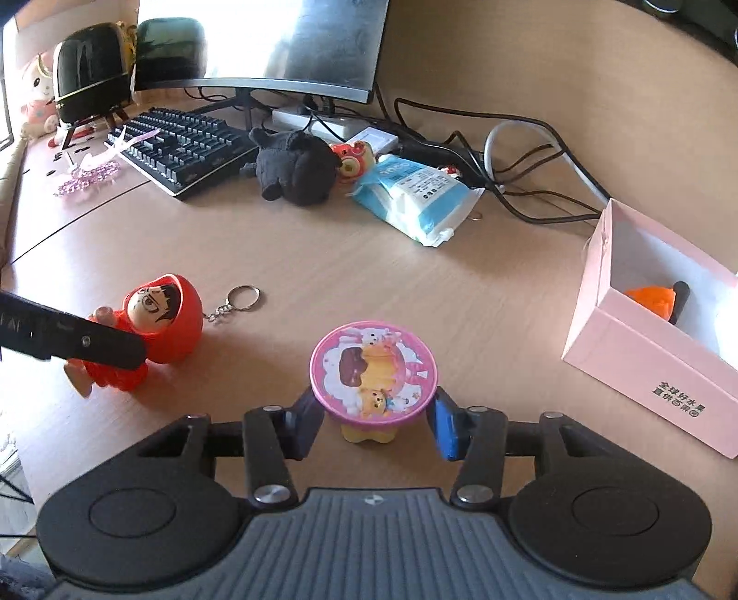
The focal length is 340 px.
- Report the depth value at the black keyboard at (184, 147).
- roughly 0.346 m
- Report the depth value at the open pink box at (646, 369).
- roughly 0.173 m
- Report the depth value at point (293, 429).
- roughly 0.097 m
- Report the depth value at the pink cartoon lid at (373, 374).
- roughly 0.123 m
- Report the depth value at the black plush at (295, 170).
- roughly 0.283 m
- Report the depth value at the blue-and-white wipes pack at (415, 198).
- roughly 0.272 m
